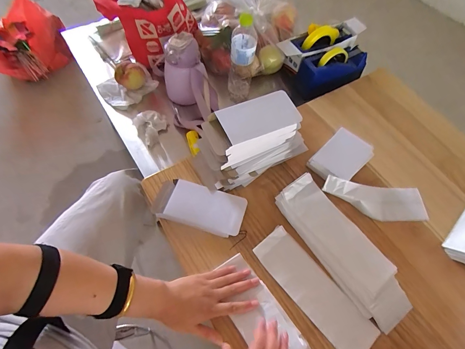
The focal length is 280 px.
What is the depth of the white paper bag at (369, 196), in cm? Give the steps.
Edges: (322, 190), (424, 205)
Real size ≈ 22.4 cm
Size in the image = √((424 − 322)² + (205 − 190)²) = 103 px
Depth = focal length × real size / size in the image = 280 × 22.4 / 103 = 60.9 cm
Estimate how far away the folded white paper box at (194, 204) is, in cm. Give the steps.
Edges: (157, 195), (242, 220)
Real size ≈ 18.5 cm
Size in the image = √((242 − 157)² + (220 − 195)²) = 89 px
Depth = focal length × real size / size in the image = 280 × 18.5 / 89 = 58.2 cm
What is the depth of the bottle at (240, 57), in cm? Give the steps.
Edges: (246, 12), (239, 102)
Real size ≈ 24.7 cm
Size in the image = √((246 − 239)² + (102 − 12)²) = 90 px
Depth = focal length × real size / size in the image = 280 × 24.7 / 90 = 76.8 cm
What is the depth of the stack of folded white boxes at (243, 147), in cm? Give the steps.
Edges: (193, 161), (301, 125)
Real size ≈ 24.3 cm
Size in the image = √((301 − 193)² + (161 − 125)²) = 114 px
Depth = focal length × real size / size in the image = 280 × 24.3 / 114 = 59.7 cm
